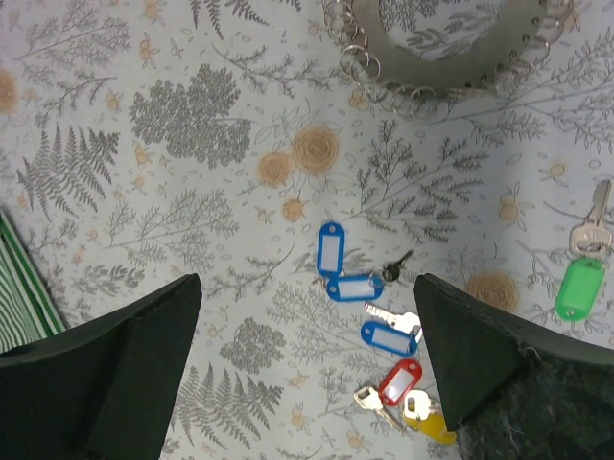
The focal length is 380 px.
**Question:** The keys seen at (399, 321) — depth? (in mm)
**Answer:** 317

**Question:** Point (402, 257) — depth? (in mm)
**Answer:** 307

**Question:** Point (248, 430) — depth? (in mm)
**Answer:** 390

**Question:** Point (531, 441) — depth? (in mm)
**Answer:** 73

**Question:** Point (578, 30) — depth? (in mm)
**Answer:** 245

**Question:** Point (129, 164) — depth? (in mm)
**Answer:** 373

